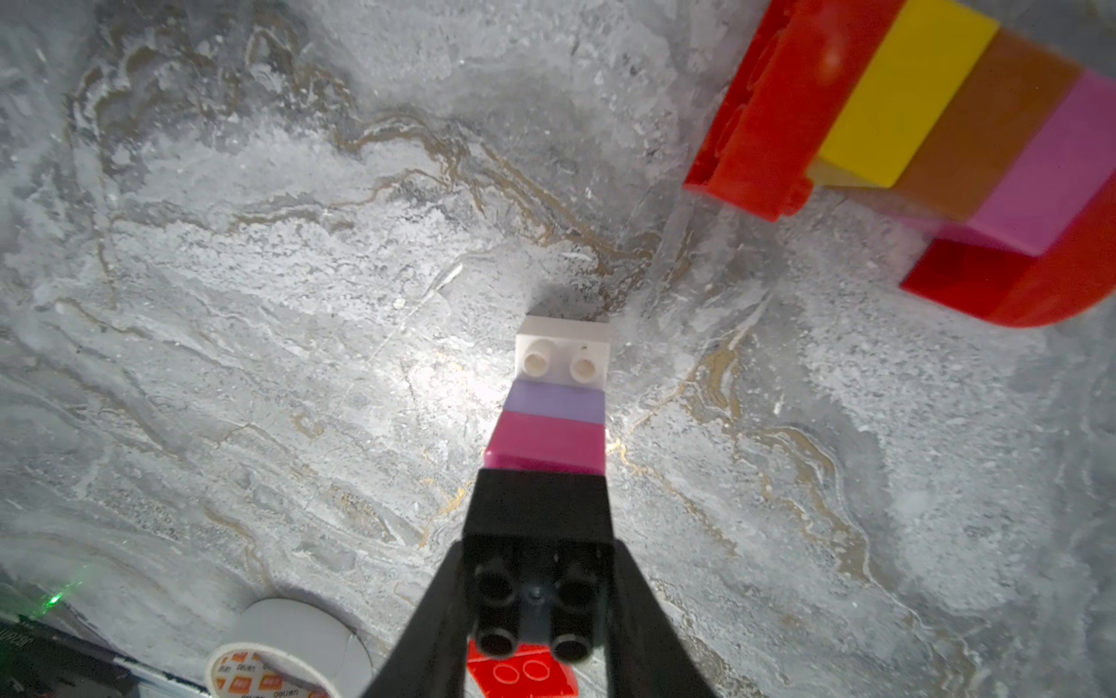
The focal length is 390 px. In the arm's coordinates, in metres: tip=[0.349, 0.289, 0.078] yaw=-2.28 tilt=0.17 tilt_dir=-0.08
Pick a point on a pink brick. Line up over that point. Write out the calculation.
Pink brick: pixel (546, 440)
Going straight down, the gripper lands at: (544, 564)
Gap right in the picture ≈ -0.002 m
Gap up in the picture ≈ 0.019 m
Picture right, in the arm's axes = (cos(yaw), sin(yaw)) = (cos(-2.28), sin(-2.28)) = (-0.651, -0.759)
Picture up, in the arm's axes = (-sin(yaw), cos(yaw)) = (0.759, -0.651)
Move = gap right × picture right + gap up × picture up = -0.002 × (-0.651, -0.759) + 0.019 × (0.759, -0.651) = (0.016, -0.011) m
New position = tip + move = (0.349, 0.289) + (0.016, -0.011) = (0.365, 0.278) m
Distance to move = √(0.016² + (-0.011)²) = 0.019 m
Lined up before the move (within 0.02 m)? 0.019 < 0.02, so yes
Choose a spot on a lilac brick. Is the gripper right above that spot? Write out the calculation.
Lilac brick: pixel (554, 399)
Going straight down, the gripper lands at: (544, 564)
Gap right in the picture ≈ -0.001 m
Gap up in the picture ≈ 0.021 m
Picture right, in the arm's axes = (cos(yaw), sin(yaw)) = (cos(-2.28), sin(-2.28)) = (-0.651, -0.759)
Picture up, in the arm's axes = (-sin(yaw), cos(yaw)) = (0.759, -0.651)
Move = gap right × picture right + gap up × picture up = -0.001 × (-0.651, -0.759) + 0.021 × (0.759, -0.651) = (0.017, -0.013) m
New position = tip + move = (0.349, 0.289) + (0.017, -0.013) = (0.366, 0.276) m
Distance to move = √(0.017² + (-0.013)²) = 0.021 m
Lined up (within 0.02 m)? 0.021 ≥ 0.02, so no
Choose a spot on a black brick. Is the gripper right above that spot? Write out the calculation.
Black brick: pixel (538, 513)
Going straight down, the gripper lands at: (544, 564)
Gap right in the picture ≈ -0.001 m
Gap up in the picture ≈ 0.016 m
Picture right, in the arm's axes = (cos(yaw), sin(yaw)) = (cos(-2.28), sin(-2.28)) = (-0.651, -0.759)
Picture up, in the arm's axes = (-sin(yaw), cos(yaw)) = (0.759, -0.651)
Move = gap right × picture right + gap up × picture up = -0.001 × (-0.651, -0.759) + 0.016 × (0.759, -0.651) = (0.013, -0.010) m
New position = tip + move = (0.349, 0.289) + (0.013, -0.010) = (0.362, 0.279) m
Distance to move = √(0.013² + (-0.010)²) = 0.016 m
Lined up (within 0.02 m)? 0.016 < 0.02, so yes
